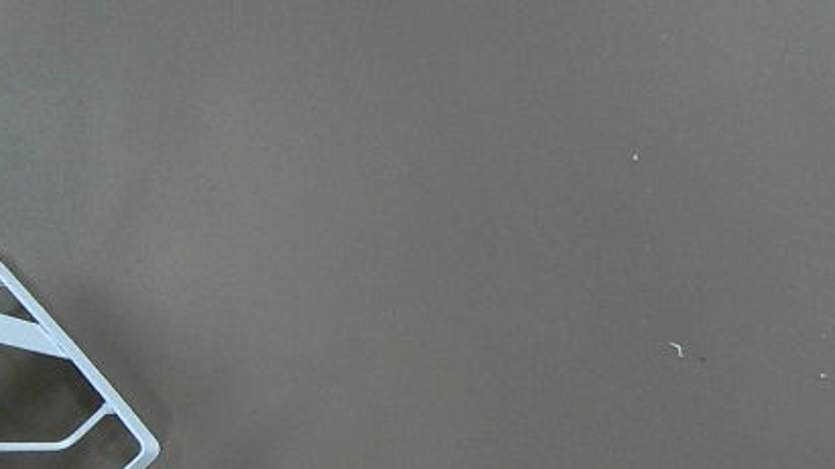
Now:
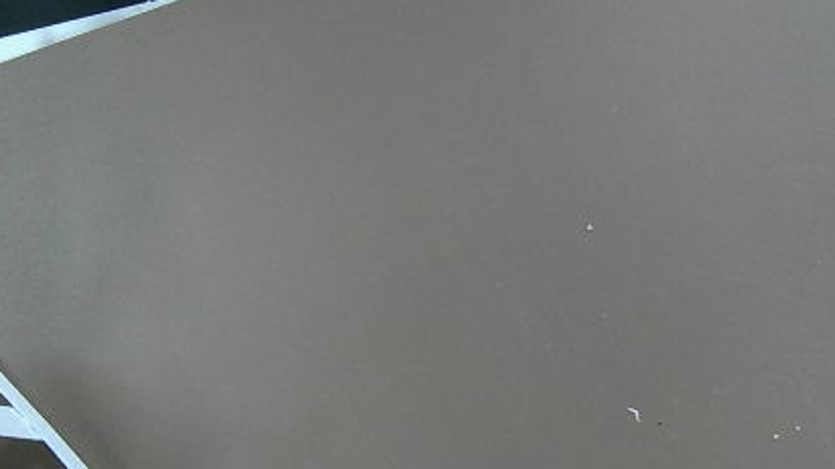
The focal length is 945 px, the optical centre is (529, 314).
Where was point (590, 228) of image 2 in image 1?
[635, 158]
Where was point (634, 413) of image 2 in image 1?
[677, 348]
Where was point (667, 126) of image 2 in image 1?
[717, 56]
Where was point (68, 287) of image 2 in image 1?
[96, 205]
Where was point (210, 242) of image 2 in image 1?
[243, 163]
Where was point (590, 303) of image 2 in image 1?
[633, 235]
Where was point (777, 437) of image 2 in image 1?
[823, 376]
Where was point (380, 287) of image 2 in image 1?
[418, 213]
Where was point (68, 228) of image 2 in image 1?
[97, 145]
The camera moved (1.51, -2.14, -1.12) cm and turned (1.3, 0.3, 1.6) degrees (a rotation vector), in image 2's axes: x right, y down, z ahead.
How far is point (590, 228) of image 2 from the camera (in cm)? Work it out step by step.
Same point in image 1: (635, 158)
Lens distortion: small
Without the rotation = (635, 158) rotated by (-1.3, -0.3, -1.6) degrees = (626, 177)
Disparity in y = 177 − 228 = -51 px
Pixels from centre = 177 − 314 = -137 px
Depth = (focal length × move down − pixels from centre × move ahead) ÷ disparity = (945 × (-2.14) − (-137) × (-1.12)) ÷ (-51) = (-2022.3 − 153.44) ÷ (-51) = -2175.74 ÷ (-51) = 42.7 cm
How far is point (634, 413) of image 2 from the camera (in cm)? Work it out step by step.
Same point in image 1: (677, 348)
Lens distortion: small
Without the rotation = (677, 348) rotated by (-1.3, -0.3, -1.6) degrees = (673, 365)
Disparity in y = 365 − 413 = -48 px
Pixels from centre = 365 − 314 = 51 px
Depth = (focal length × move down − pixels from centre × move ahead) ÷ disparity = (945 × (-2.14) − 51 × (-1.12)) ÷ (-48) = (-2022.3 − (-57.12)) ÷ (-48) = -1965.18 ÷ (-48) = 40.9 cm
